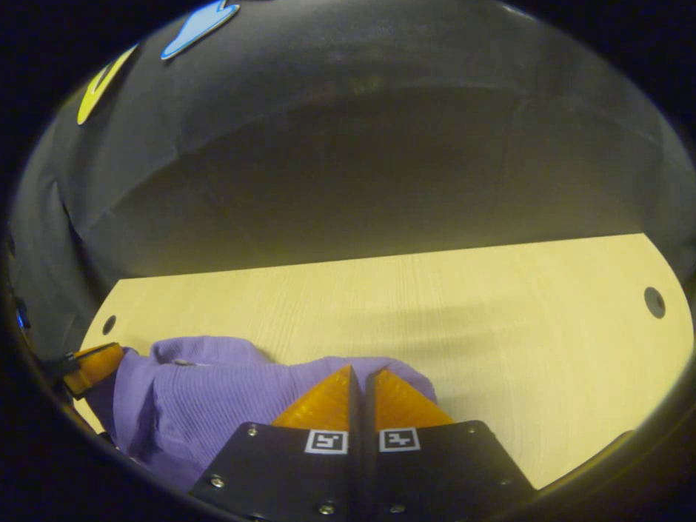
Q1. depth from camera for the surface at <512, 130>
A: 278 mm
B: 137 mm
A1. B

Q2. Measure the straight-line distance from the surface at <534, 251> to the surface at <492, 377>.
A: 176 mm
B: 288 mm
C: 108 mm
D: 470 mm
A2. A

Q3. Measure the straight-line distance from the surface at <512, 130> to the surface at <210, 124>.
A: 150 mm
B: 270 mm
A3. B

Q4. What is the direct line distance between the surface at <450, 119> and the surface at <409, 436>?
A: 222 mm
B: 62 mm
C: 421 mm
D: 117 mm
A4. A

